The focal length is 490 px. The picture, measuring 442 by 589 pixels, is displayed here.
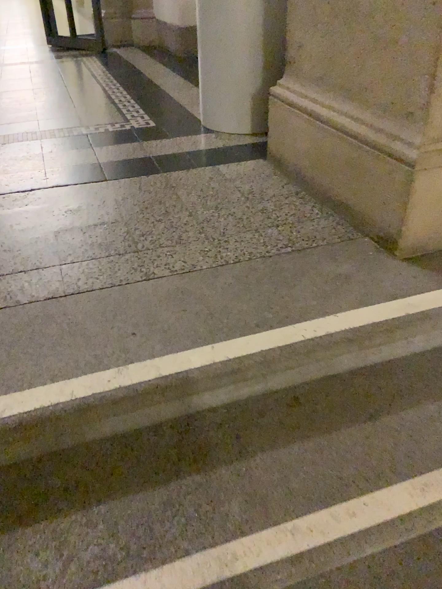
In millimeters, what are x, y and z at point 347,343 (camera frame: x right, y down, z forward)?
(267, 114, 1022)

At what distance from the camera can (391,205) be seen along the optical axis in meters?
1.21

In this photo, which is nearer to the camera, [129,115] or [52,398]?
[52,398]

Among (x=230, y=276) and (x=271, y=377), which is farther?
(x=230, y=276)

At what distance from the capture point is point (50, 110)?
9.06 ft

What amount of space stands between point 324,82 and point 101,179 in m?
0.85

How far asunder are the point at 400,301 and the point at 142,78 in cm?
314

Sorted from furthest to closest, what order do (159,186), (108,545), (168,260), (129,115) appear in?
(129,115)
(159,186)
(168,260)
(108,545)

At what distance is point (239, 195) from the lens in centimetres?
163

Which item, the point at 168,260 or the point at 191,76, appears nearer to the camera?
the point at 168,260

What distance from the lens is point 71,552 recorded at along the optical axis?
2.62 ft

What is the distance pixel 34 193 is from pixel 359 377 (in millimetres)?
1253

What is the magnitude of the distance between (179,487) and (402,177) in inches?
33.3

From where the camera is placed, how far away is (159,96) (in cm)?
300

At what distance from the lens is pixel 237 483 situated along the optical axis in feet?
2.95

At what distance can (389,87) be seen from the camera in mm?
1189

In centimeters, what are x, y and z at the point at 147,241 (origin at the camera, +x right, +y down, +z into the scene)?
(-20, -13, 137)

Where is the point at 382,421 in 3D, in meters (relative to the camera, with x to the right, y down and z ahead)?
(0.34, 0.28, 1.01)

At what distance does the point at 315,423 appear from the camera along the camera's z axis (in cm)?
101

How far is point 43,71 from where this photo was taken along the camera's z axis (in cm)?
384

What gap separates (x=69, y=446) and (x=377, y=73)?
3.69 ft

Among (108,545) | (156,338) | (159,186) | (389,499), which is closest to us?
(108,545)

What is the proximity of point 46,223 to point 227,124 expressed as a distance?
3.33 feet
